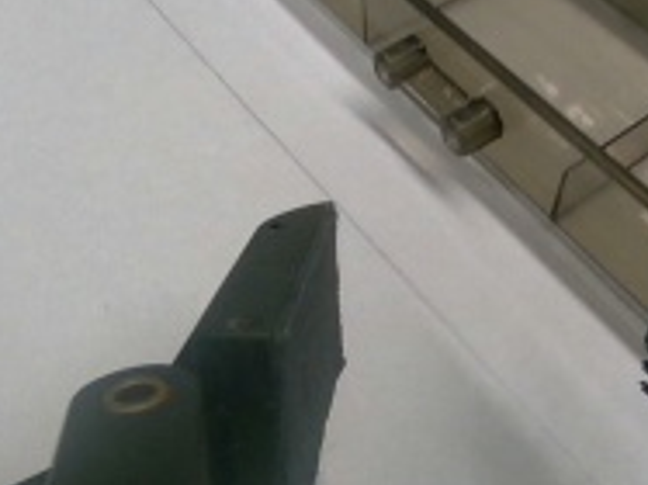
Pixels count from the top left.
I'd like the distance from the camera to the point at column 154, row 448. (Unit: centimeters) Round it. Answer in a sentence.
Along the camera's viewing axis, the point at column 154, row 448 is 6 centimeters out.
Is the point at column 445, row 77 more distant from the camera than 30 centimeters? (Y/N)
N
How far does the camera sit from the point at column 39, row 258, in centimeters? Round it. Answer in a sentence.
Seen from the camera, the point at column 39, row 258 lies at a depth of 17 centimeters.
